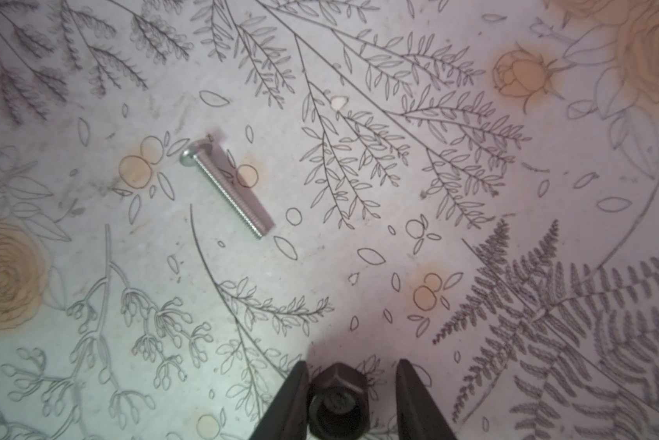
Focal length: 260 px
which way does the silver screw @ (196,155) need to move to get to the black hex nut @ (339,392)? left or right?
Right.
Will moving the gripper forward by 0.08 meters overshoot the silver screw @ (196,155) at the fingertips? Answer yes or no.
Yes.
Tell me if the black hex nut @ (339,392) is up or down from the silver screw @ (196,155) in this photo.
Down.
